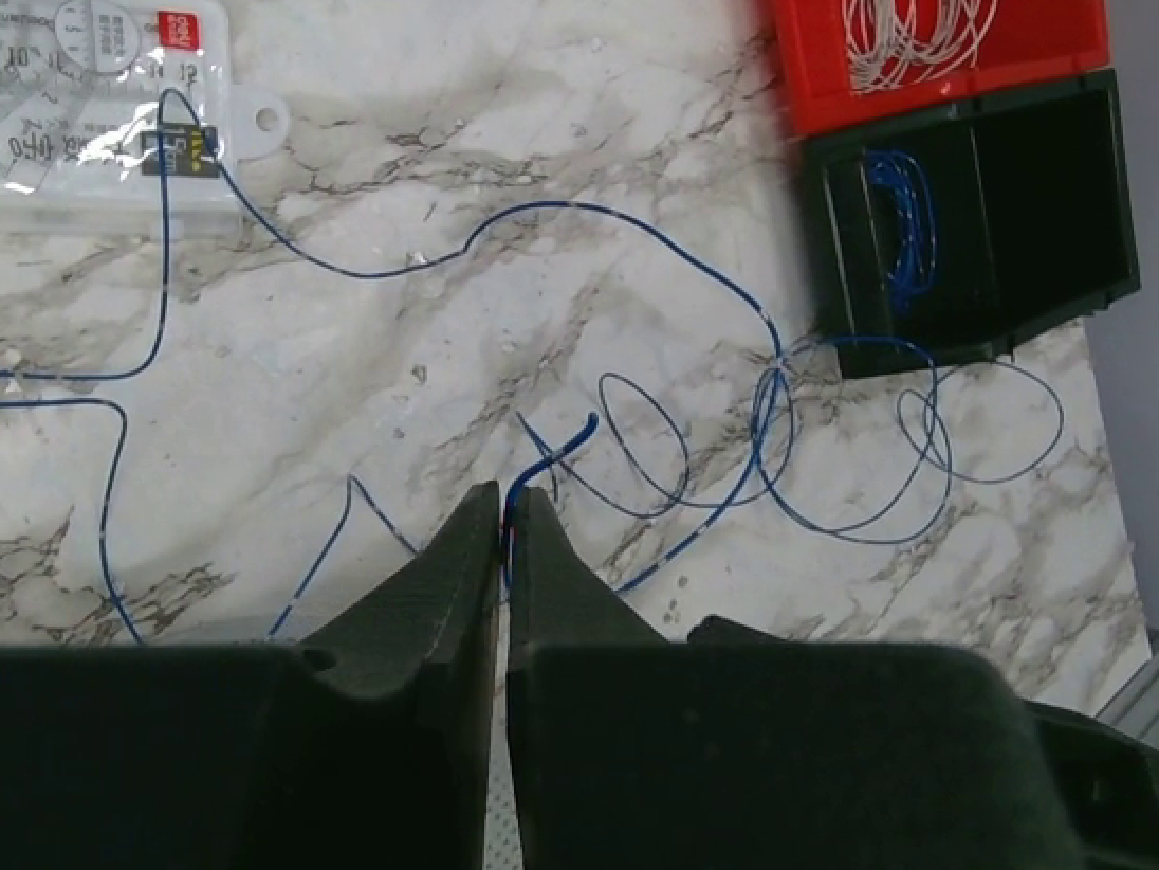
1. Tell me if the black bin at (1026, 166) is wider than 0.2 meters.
No
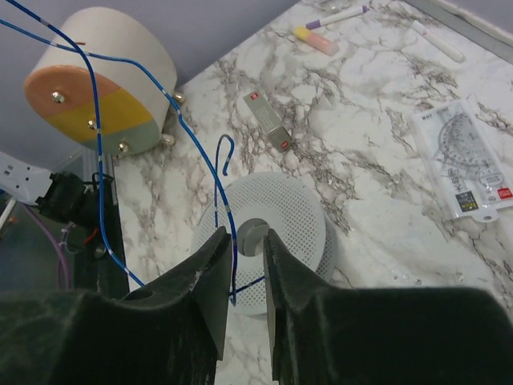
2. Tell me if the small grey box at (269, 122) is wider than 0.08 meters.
No
